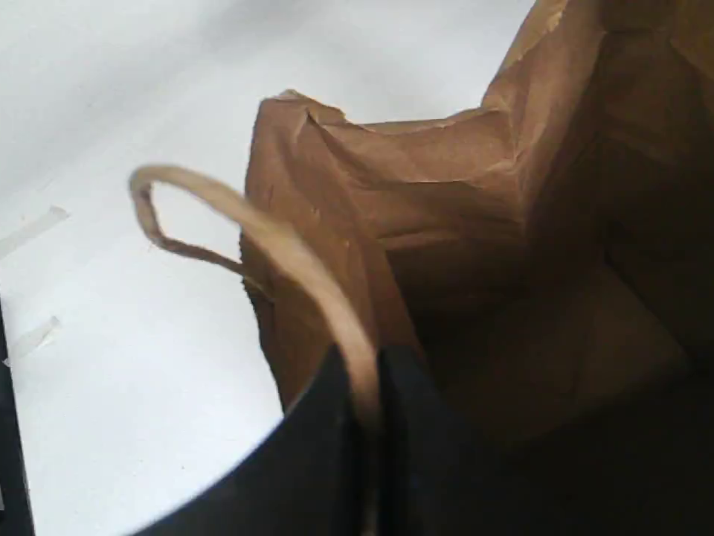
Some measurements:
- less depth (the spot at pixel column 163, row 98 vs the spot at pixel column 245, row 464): The spot at pixel column 245, row 464
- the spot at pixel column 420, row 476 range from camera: 7 centimeters
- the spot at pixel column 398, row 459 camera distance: 9 centimeters
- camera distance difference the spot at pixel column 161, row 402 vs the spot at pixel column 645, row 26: 25 centimeters
